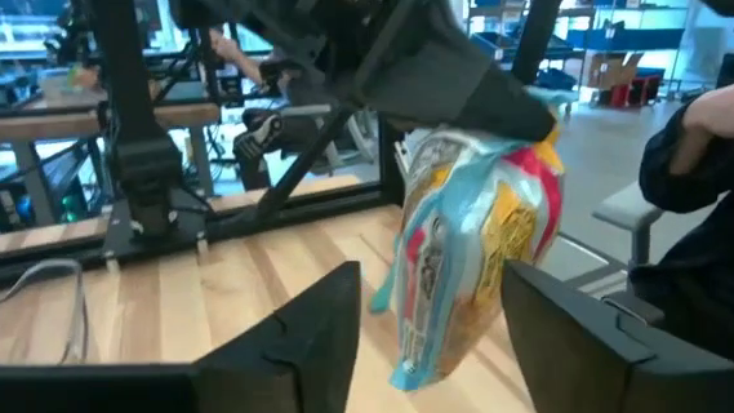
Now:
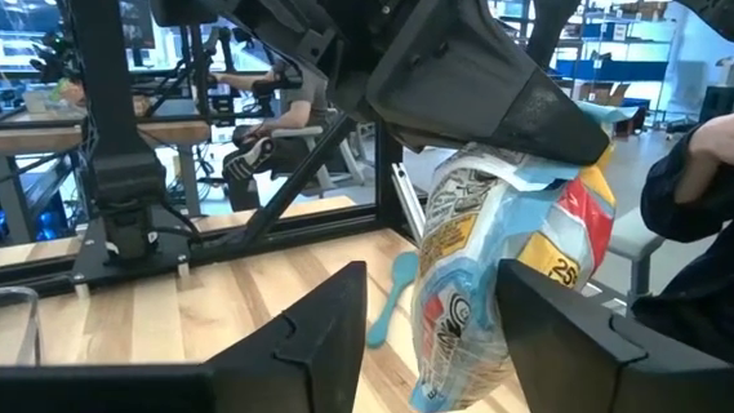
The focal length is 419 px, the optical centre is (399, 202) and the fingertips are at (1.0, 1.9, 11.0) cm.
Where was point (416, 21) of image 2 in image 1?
[390, 29]
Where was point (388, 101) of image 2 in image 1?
[372, 94]
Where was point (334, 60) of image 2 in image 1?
[328, 59]
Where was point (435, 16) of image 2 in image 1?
[406, 23]
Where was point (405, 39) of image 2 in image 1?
[382, 44]
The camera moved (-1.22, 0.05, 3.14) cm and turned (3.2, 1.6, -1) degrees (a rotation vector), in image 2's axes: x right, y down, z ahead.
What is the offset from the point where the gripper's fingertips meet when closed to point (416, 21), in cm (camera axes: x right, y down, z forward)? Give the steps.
In image 1: (390, 29)
Lens distortion: small
With the camera's turn undone = (390, 29) rotated by (-3.2, -1.6, 1) degrees = (381, 55)
Parallax in x = 381 - 416 = -35 px
Pixels from centre = 381 - 399 = -18 px
Depth = (focal length * move right - pixels from centre * move ahead) / parallax = (419 * (-1.22) - (-18) * 3.14) / (-35) = (-511.18 - (-56.52)) / (-35) = -454.66 / (-35) = 13.0 cm
Right of the camera = (x - centre x) * depth / focal length = (416 - 399) * 13.0 / 419 = 0.5 cm
Down from the camera = (y - centre y) * depth / focal length = (21 - 202) * 13.0 / 419 = -5.6 cm
From the fingertips = (right, down, depth) - fingertips = (0.5, -5.6, 13.0) - (1.0, 1.9, 11.0) = (-0.5, -7.5, 2.0) cm
Would the fingertips close on that exact spot? no
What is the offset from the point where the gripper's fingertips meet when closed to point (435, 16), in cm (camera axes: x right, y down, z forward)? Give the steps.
In image 1: (406, 23)
Lens distortion: small
With the camera's turn undone = (406, 23) rotated by (-3.2, -1.6, 1) degrees = (397, 50)
Parallax in x = 397 - 435 = -38 px
Pixels from centre = 397 - 399 = -2 px
Depth = (focal length * move right - pixels from centre * move ahead) / parallax = (419 * (-1.22) - (-2) * 3.14) / (-38) = (-511.18 - (-6.28)) / (-38) = -504.9 / (-38) = 13.3 cm
Right of the camera = (x - centre x) * depth / focal length = (435 - 399) * 13.3 / 419 = 1.1 cm
Down from the camera = (y - centre y) * depth / focal length = (16 - 202) * 13.3 / 419 = -5.9 cm
From the fingertips = (right, down, depth) - fingertips = (1.1, -5.9, 13.3) - (1.0, 1.9, 11.0) = (0.1, -7.8, 2.3) cm
Would the fingertips close on that exact spot? no
